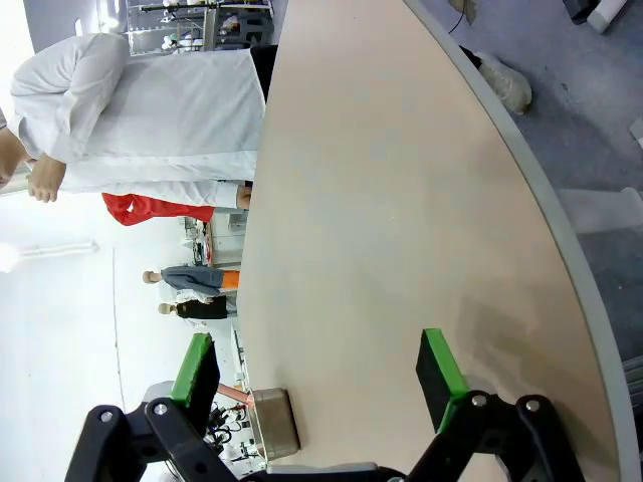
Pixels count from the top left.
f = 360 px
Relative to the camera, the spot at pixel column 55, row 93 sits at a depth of 602 millimetres.
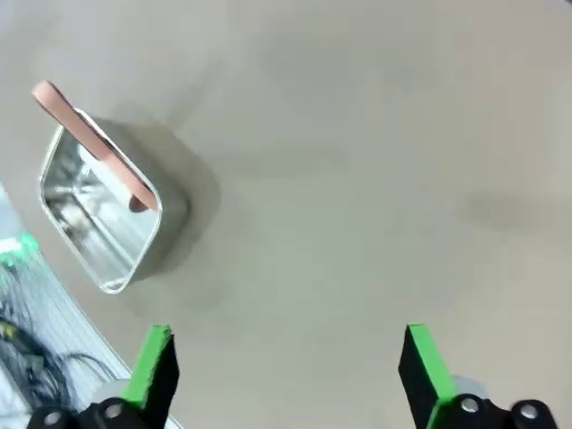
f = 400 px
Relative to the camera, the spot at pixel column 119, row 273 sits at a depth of 408 millimetres.
